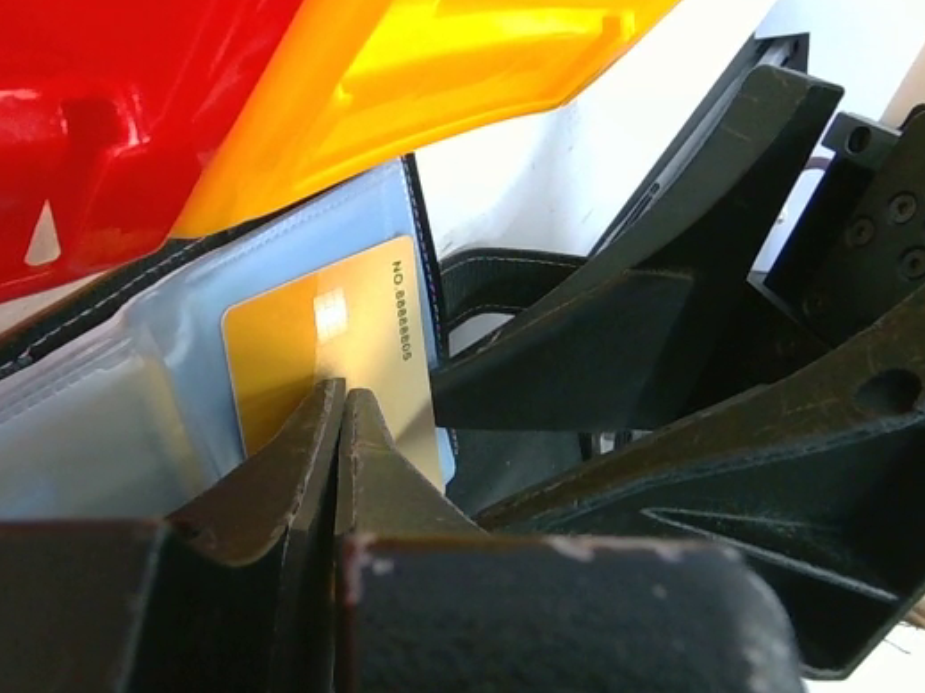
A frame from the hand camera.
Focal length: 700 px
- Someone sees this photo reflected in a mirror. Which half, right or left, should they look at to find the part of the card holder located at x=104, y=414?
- right
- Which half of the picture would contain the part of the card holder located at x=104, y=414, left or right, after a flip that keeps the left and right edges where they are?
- left
